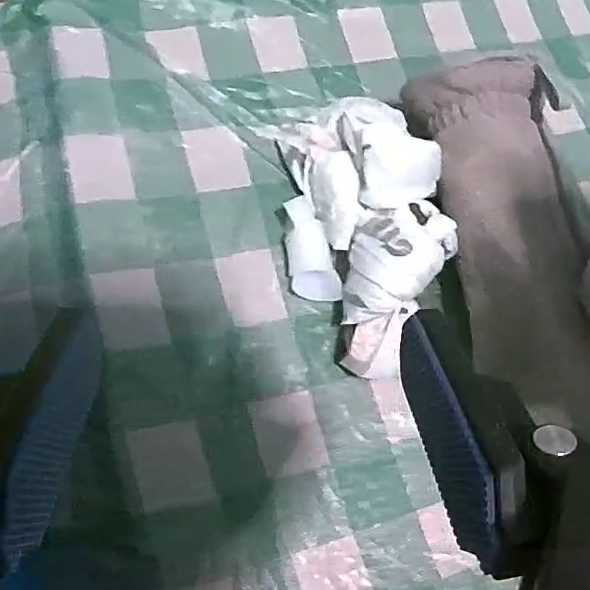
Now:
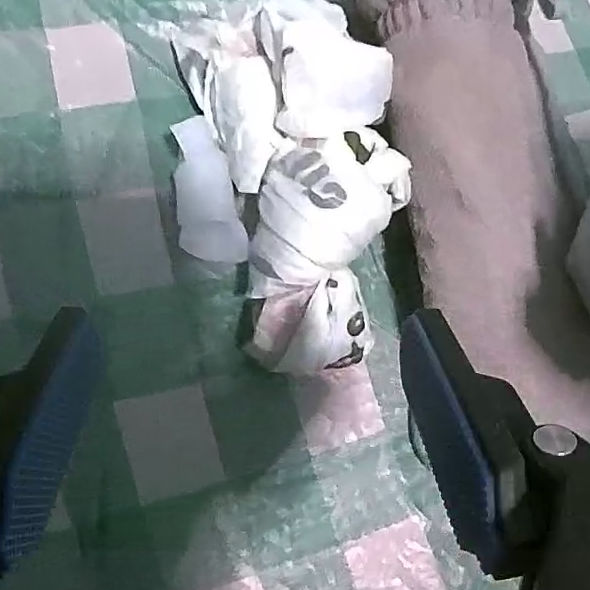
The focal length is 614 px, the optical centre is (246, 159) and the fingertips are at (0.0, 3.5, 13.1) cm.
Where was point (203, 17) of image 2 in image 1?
[298, 121]
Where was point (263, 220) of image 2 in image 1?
[353, 267]
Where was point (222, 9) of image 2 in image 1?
[312, 115]
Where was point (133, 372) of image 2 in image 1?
[259, 382]
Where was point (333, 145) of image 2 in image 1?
[401, 213]
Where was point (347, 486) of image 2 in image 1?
[419, 466]
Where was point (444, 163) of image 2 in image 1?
[481, 223]
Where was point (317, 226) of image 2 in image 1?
[392, 269]
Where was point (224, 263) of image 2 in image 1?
[324, 302]
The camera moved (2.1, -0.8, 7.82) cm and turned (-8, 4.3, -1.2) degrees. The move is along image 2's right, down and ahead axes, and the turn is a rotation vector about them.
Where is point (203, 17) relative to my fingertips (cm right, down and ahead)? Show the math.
Same point in image 1: (298, 121)
Lens distortion: small
With the camera's turn undone = (298, 121) rotated by (8, -4.3, 1.2) degrees = (254, 35)
Disparity in x = 254 - 203 = 51 px
Pixels from centre = 254 - 246 = 8 px
Depth = (focal length * move right - pixels from centre * move ahead) / disparity = (614 * 2.1 - 8 * 7.82) / 51 = (1289.4 - 62.56) / 51 = 1226.84 / 51 = 24.1 cm
Right of the camera = (x - centre x) * depth / focal length = (203 - 246) * 24.1 / 614 = -1.7 cm
Down from the camera = (y - centre y) * depth / focal length = (17 - 159) * 24.1 / 614 = -5.6 cm
Offset = (right, down, depth) - fingertips = (-1.7, -5.6, 24.1) - (0.0, 3.5, 13.1) = (-1.7, -9.1, 11.0) cm
Would the fingertips close on that exact spot? no
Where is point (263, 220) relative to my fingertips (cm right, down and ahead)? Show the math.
Same point in image 1: (353, 267)
Lens distortion: too large to triangulate
Estimated depth ~ 19.3 cm
Right of the camera = (x - centre x) * depth / focal length = (263 - 246) * 19.3 / 614 = 0.5 cm
Down from the camera = (y - centre y) * depth / focal length = (220 - 159) * 19.3 / 614 = 1.9 cm
Offset = (right, down, depth) - fingertips = (0.5, 1.9, 19.3) - (0.0, 3.5, 13.1) = (0.5, -1.6, 6.2) cm
Would the fingertips close on that exact spot? no
